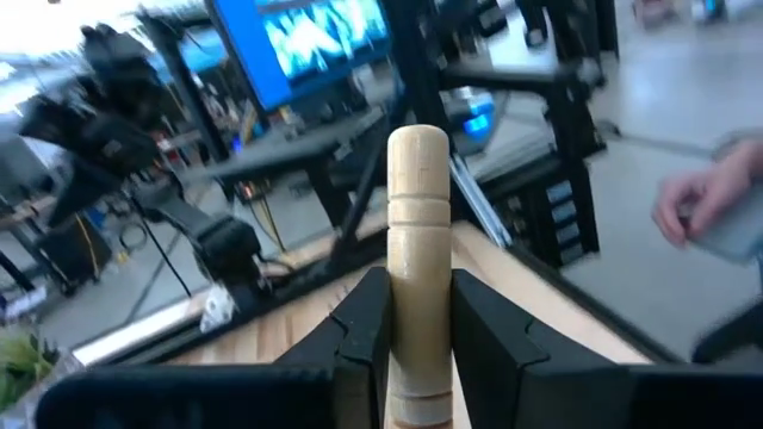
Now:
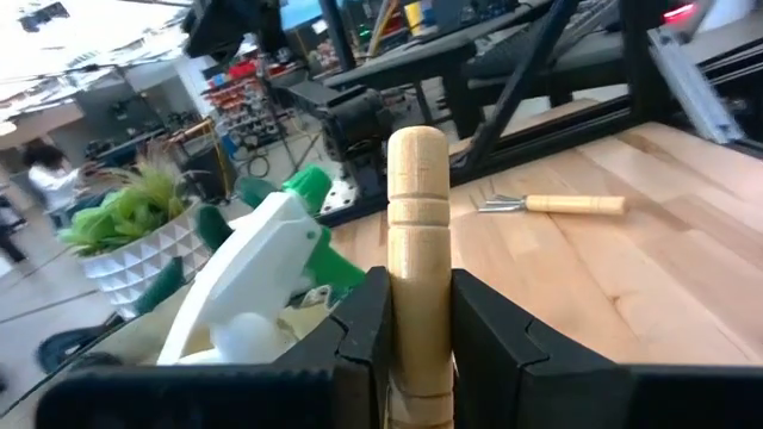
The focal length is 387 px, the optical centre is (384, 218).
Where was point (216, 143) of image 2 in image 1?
[78, 217]
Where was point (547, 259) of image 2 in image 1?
hidden
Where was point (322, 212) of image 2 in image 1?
[202, 327]
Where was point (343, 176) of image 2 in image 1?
[220, 289]
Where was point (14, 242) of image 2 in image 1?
out of view
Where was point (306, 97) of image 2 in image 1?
[178, 221]
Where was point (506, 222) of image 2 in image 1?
hidden
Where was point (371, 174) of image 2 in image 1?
[245, 290]
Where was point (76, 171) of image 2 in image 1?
out of view
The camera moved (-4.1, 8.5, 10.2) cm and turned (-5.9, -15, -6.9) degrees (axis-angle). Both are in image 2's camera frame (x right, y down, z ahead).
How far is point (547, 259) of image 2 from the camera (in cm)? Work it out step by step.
Same point in image 1: hidden, so can't triangulate
Estimated depth ~ 32.2 cm
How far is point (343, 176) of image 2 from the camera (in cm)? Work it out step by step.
Same point in image 1: (220, 289)
Lens distortion: small
With the camera's turn undone = (220, 289) rotated by (5.9, 15, 6.9) degrees = (327, 232)
Disparity in y = 232 - 176 = 56 px
Pixels from centre = 232 - 218 = 14 px
Depth = (focal length * move down - pixels from centre * move ahead) / disparity = (387 * 8.5 - 14 * 10.2) / 56 = (3289.5 - 142.8) / 56 = 3146.7 / 56 = 56.2 cm
